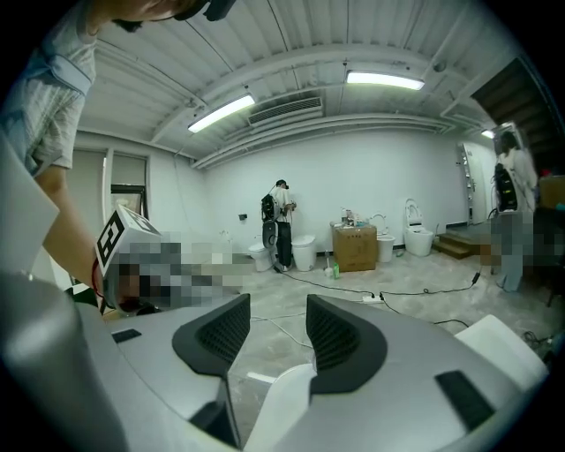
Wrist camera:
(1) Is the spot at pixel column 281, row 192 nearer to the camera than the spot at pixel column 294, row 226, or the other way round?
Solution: spot at pixel column 281, row 192
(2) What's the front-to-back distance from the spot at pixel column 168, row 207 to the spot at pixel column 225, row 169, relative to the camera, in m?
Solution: 0.79
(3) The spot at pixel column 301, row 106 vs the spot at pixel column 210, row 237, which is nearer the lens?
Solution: spot at pixel column 301, row 106
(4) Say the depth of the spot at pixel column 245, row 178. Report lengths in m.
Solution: 2.86
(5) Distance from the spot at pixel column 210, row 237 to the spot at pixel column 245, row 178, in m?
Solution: 1.70
